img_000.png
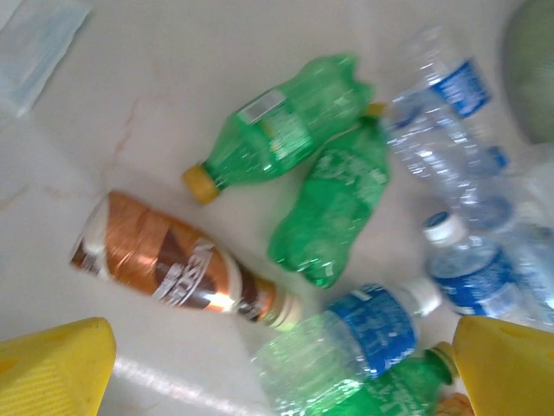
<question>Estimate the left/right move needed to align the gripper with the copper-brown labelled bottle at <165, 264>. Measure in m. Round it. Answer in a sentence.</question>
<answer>Seen from the wrist camera, the copper-brown labelled bottle at <165, 264> is offset from the fingertips by 0.07m left.</answer>
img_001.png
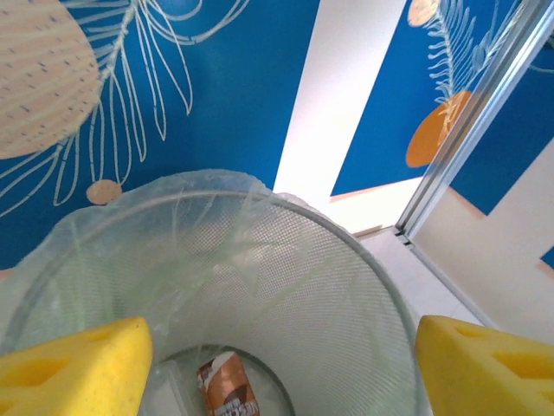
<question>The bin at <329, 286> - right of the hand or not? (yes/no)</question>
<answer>yes</answer>
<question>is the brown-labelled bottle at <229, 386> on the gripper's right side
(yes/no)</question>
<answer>no</answer>
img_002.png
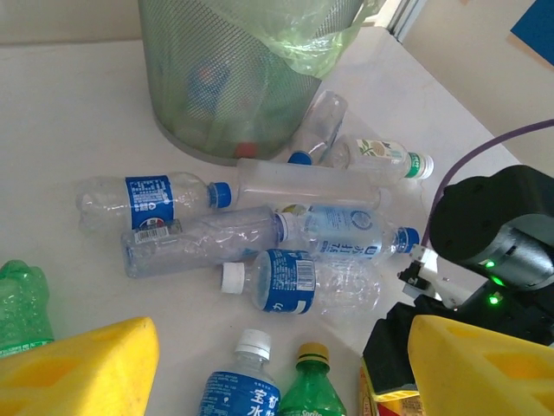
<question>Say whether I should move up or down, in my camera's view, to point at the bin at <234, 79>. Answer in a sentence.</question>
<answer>To aim directly at the bin at <234, 79>, the end effector must shift, in its own camera frame, up.</answer>
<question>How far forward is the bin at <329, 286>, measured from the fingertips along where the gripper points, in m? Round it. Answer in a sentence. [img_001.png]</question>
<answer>Ignoring sideways offset, the bin at <329, 286> is ahead of the fingertips along the gripper's axis by 0.19m.</answer>
